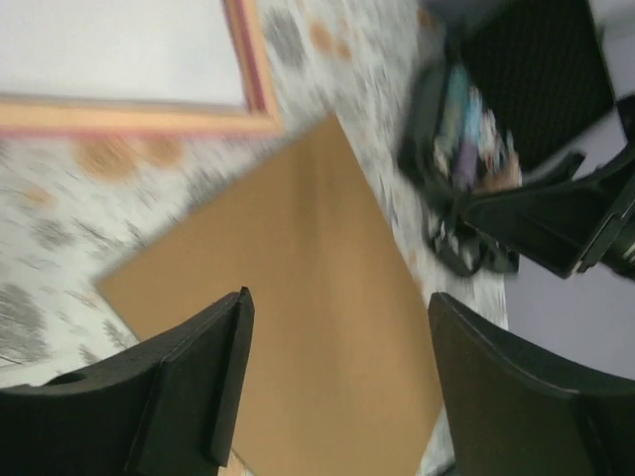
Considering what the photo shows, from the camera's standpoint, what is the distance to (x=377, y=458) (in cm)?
45.3

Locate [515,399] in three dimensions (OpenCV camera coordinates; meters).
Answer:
(0.035, 0.028, 0.072)

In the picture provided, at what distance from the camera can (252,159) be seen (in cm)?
38.1

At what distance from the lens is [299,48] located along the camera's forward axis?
1.462 feet

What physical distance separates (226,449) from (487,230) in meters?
0.24

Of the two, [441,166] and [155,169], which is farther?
[441,166]

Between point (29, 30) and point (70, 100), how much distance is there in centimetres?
4.3

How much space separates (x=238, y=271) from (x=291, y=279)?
58mm

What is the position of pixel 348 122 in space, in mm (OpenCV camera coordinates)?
(37, -134, 493)

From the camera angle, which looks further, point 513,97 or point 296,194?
point 513,97

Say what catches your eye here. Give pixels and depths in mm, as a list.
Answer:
- board (320, 247): 431 mm

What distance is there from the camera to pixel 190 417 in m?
0.09

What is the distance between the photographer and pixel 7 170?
250mm

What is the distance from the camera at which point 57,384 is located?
0.232 ft

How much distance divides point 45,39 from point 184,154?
0.11 meters

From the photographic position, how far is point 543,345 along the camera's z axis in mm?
802

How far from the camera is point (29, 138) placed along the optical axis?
0.26 m

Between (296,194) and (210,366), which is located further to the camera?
(296,194)
